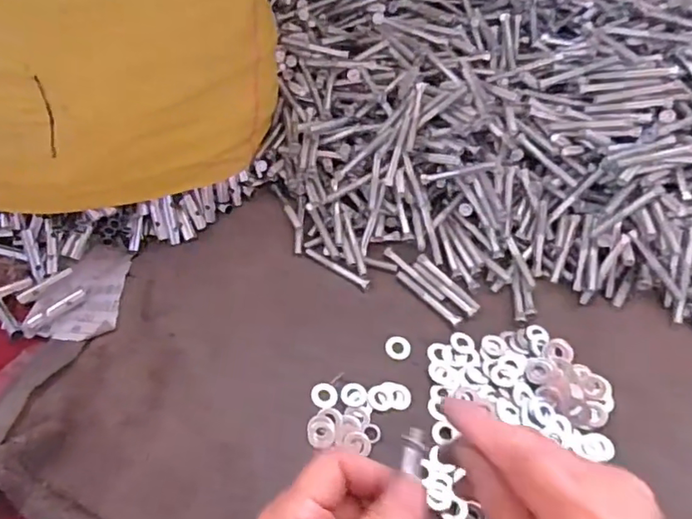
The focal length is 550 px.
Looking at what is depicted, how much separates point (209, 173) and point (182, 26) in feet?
0.364

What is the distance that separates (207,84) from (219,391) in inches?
8.83

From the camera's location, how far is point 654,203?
0.429 m

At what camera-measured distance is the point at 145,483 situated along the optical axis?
1.006 ft

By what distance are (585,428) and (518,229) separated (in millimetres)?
150

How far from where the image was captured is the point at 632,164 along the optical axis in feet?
1.377

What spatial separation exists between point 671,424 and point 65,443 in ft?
1.217

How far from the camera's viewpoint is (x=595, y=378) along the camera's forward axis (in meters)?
0.387

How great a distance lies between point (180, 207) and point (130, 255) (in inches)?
2.20

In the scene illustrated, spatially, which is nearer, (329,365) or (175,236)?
(329,365)

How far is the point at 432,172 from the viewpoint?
1.491 feet

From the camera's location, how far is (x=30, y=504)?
0.926 feet

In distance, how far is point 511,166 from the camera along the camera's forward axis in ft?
1.464

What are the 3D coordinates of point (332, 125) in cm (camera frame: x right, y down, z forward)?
(-1.3, -11.1, 45.5)

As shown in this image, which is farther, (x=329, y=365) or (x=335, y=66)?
(x=335, y=66)

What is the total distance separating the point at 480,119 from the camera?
439 mm

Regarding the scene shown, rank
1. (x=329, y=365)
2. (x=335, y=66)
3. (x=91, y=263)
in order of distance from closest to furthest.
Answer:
(x=329, y=365) → (x=91, y=263) → (x=335, y=66)

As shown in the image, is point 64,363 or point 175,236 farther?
point 175,236

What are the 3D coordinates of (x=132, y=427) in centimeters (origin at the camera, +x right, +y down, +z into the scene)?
(-12.9, 10.1, 32.0)

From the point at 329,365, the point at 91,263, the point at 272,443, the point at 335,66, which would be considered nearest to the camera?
the point at 272,443

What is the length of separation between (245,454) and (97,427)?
90 millimetres

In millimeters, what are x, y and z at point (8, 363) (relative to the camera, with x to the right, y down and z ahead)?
(-228, 70, 348)

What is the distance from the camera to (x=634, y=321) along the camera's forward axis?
0.429m
